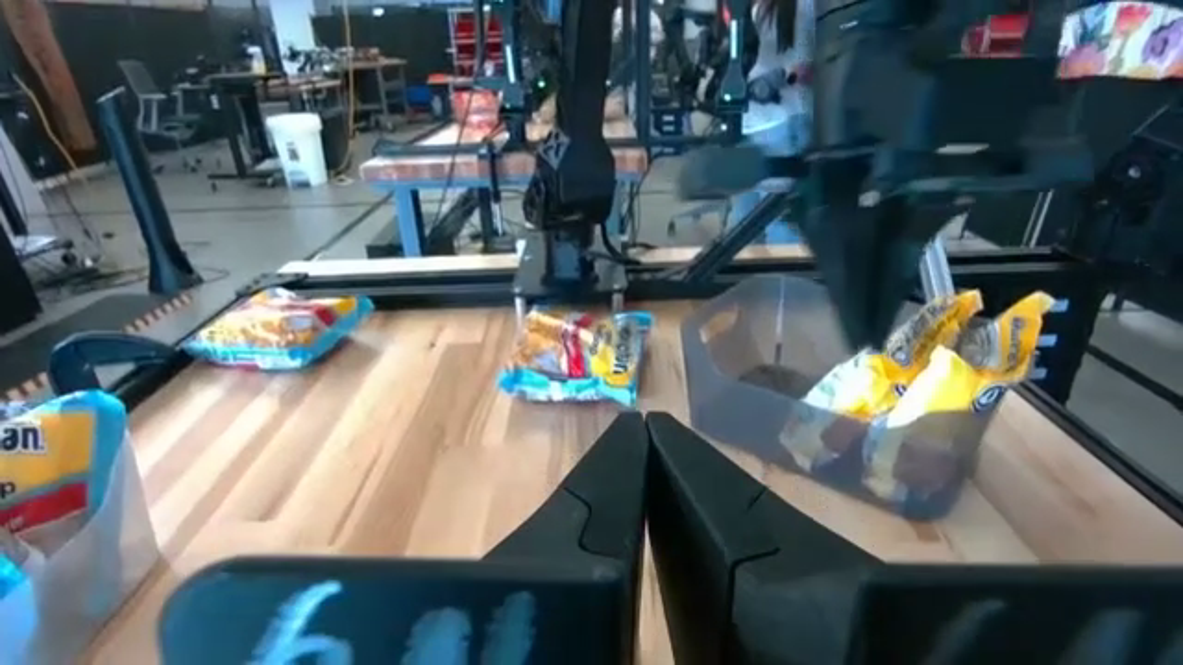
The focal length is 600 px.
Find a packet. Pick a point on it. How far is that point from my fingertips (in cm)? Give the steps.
Where the fingertips would meet: pixel (651, 442), depth ≈ 11.0 cm
Packet: pixel (577, 350), depth ≈ 49.6 cm
Ahead = object depth − fingertip depth = 49.6 − 11.0 = 38.6 cm
Right of the fingertips ≈ -2.5 cm
Down from the fingertips ≈ -0.9 cm
Straight-line distance = √(ahead² + right² + down²) = √(38.6² + (-2.5)² + (-0.9)²) = 38.7 cm
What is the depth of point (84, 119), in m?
4.484
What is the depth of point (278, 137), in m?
5.029
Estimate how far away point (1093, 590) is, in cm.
3.5
